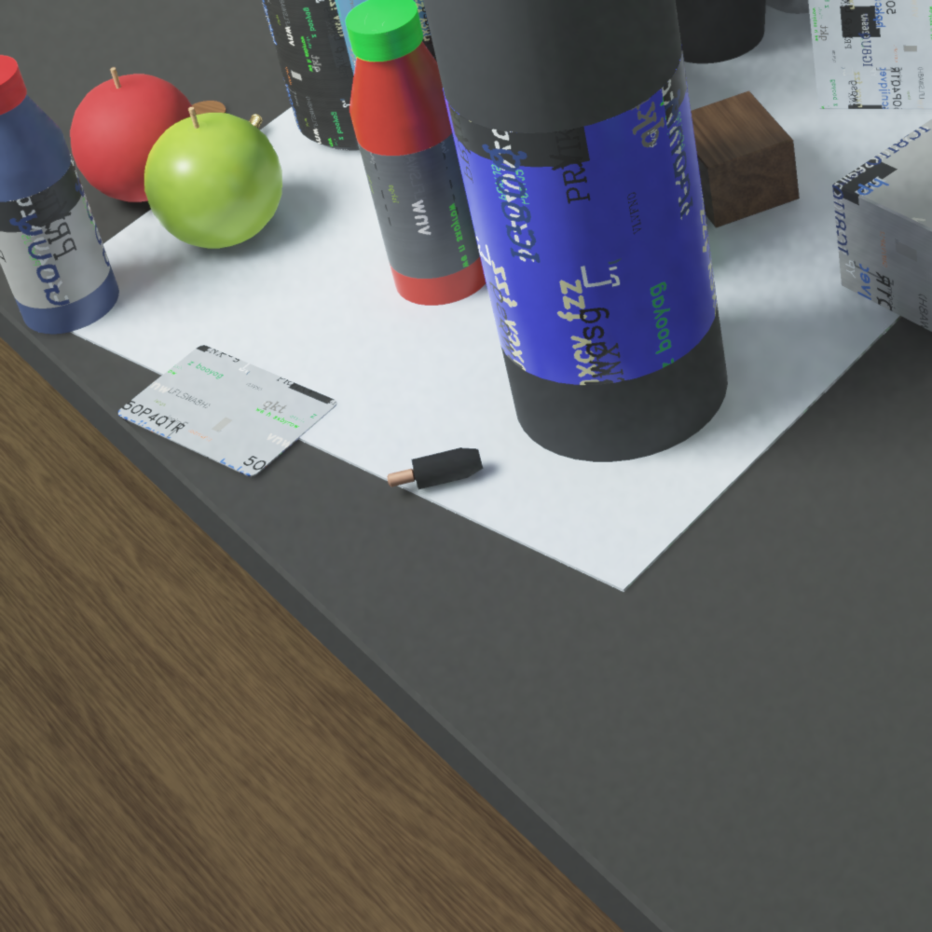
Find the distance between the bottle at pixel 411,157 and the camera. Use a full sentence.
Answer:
Along the camera's viewing axis, the bottle at pixel 411,157 is 905 mm out.
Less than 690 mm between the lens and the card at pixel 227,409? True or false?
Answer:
false
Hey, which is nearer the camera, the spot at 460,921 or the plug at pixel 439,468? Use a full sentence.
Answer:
Of the spot at 460,921 and the plug at pixel 439,468, the shallower in depth is the plug at pixel 439,468.
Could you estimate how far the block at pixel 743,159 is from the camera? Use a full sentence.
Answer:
Seen from the camera, the block at pixel 743,159 lies at a depth of 942 mm.
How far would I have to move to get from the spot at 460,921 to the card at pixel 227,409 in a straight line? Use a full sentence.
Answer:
Measured in 3D, the distance from the spot at 460,921 to the card at pixel 227,409 is 687 mm.
